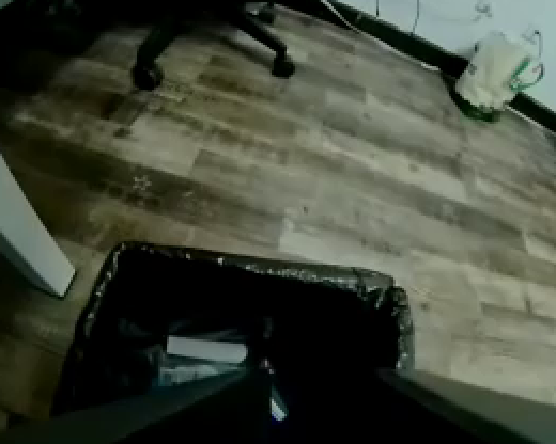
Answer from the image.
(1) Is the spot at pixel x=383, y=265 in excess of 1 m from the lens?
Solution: no
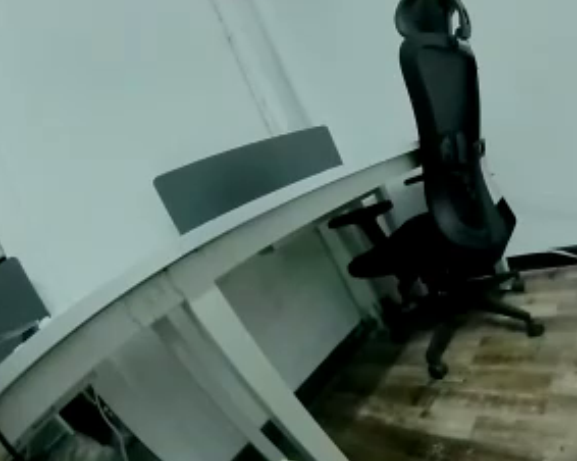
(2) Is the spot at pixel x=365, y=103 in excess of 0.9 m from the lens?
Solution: yes
